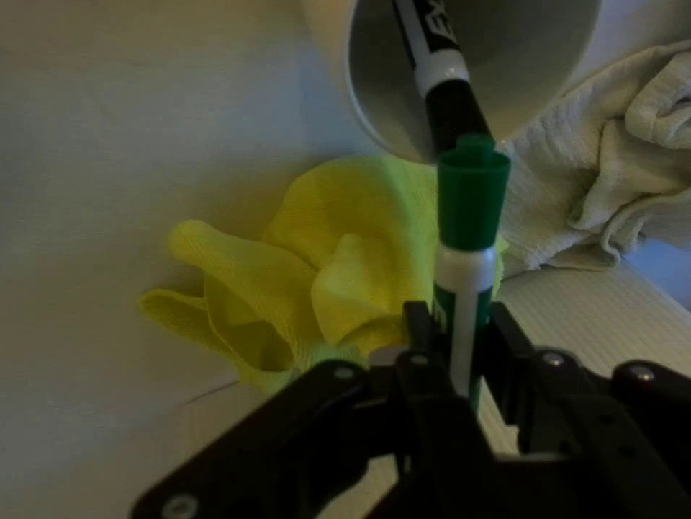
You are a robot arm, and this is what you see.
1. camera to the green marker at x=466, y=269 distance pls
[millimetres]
136 millimetres
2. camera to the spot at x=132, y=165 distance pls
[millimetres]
255 millimetres
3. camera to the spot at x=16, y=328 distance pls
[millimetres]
298 millimetres
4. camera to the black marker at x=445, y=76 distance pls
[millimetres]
161 millimetres
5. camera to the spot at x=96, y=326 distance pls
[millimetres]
313 millimetres
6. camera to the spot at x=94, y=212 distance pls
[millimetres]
265 millimetres
